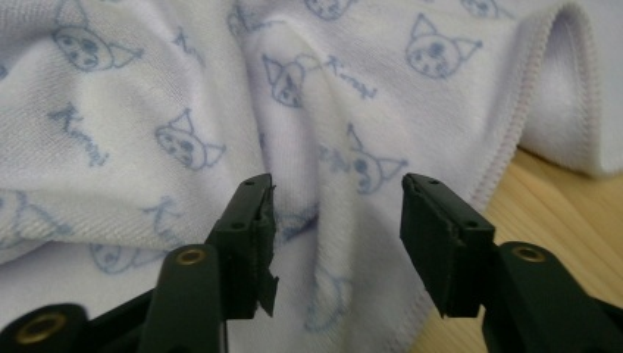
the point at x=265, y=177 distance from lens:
10.7 cm
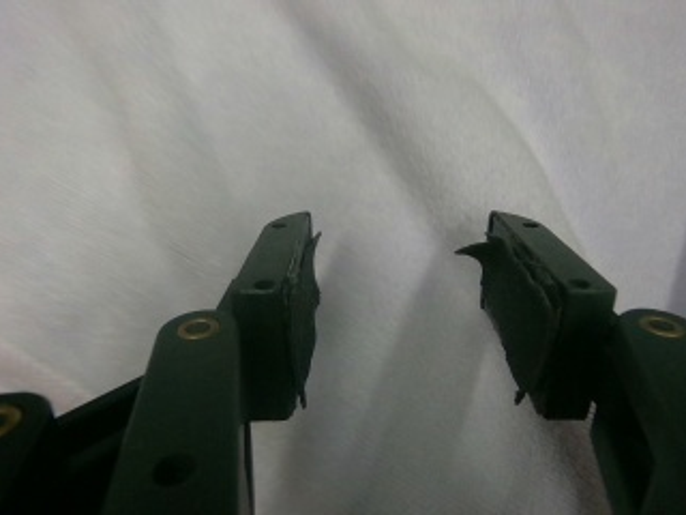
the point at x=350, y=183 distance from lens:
13.9 cm
